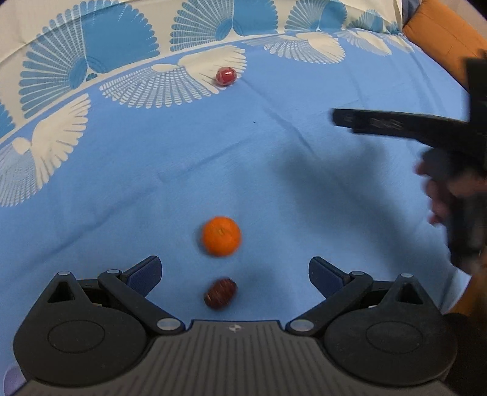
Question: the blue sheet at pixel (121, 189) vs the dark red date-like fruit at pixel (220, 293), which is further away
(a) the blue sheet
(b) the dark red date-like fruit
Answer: (a)

